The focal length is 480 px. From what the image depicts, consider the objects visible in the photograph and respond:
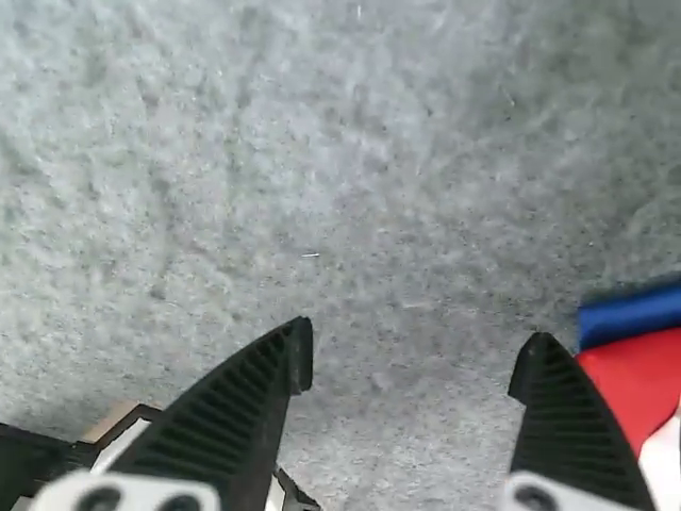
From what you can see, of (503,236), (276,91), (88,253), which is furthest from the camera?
(88,253)

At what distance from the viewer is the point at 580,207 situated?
6.67 inches

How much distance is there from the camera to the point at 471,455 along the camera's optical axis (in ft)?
0.83

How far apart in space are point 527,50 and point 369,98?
4.9cm

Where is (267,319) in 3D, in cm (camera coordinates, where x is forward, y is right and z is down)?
(21.2, -3.7, 2.8)

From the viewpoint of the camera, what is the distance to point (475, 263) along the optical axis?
18.6cm

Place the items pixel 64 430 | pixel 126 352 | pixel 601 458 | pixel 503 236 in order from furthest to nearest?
1. pixel 64 430
2. pixel 126 352
3. pixel 503 236
4. pixel 601 458

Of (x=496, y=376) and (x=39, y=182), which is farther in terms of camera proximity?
(x=496, y=376)

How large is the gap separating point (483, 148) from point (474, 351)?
94 mm

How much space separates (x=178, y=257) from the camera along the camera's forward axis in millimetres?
198

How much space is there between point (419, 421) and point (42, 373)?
19.6 cm

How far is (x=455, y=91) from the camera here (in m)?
0.15

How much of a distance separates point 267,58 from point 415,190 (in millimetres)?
66

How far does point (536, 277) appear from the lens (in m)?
0.19

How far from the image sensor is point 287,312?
0.686 ft

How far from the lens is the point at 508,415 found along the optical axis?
23.3 centimetres

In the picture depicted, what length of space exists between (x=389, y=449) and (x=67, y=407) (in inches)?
6.97

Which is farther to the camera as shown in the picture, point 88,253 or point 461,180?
point 88,253

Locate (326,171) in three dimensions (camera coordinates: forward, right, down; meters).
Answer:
(0.171, -0.009, -0.030)

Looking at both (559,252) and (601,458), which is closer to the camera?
(601,458)

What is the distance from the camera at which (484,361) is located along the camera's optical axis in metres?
0.21

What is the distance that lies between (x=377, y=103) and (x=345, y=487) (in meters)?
0.22

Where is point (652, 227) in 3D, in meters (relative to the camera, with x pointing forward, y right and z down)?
(0.171, 0.107, -0.010)
